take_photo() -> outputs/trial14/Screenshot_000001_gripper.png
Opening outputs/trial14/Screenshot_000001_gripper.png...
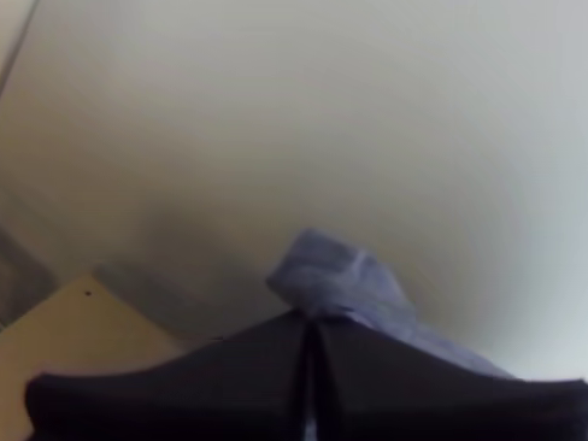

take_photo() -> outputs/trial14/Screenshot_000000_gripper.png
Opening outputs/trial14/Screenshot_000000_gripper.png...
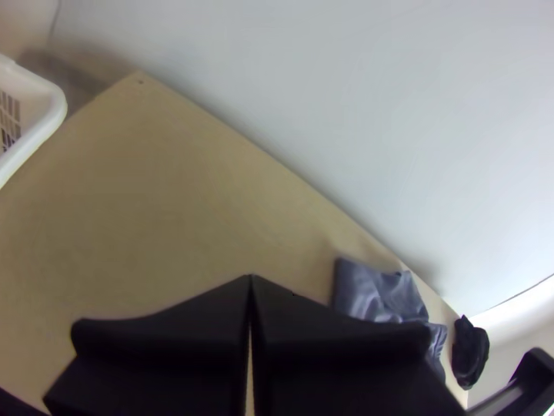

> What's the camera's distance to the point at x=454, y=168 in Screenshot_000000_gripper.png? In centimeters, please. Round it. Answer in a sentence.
That's 49 cm.
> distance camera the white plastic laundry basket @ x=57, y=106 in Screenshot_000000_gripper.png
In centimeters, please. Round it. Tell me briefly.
About 20 cm.
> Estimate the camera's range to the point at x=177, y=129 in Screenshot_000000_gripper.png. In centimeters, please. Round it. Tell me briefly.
Roughly 33 cm.
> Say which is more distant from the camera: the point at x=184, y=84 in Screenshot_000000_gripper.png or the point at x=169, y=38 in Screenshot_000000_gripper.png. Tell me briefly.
The point at x=184, y=84 in Screenshot_000000_gripper.png, I'd say.
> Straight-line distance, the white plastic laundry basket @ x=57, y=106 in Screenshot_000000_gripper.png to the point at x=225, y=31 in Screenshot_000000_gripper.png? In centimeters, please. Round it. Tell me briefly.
Estimated: 31 cm.
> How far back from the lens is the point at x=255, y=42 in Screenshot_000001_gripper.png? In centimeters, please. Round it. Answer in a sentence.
It's roughly 45 cm from the lens.
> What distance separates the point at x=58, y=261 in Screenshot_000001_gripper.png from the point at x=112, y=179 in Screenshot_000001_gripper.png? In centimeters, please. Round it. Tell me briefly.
roughly 19 cm
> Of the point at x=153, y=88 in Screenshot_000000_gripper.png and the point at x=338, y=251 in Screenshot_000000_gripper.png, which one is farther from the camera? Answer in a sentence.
The point at x=338, y=251 in Screenshot_000000_gripper.png is deeper.
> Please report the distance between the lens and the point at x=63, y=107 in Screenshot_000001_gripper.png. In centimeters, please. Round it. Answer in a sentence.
That's 52 cm.
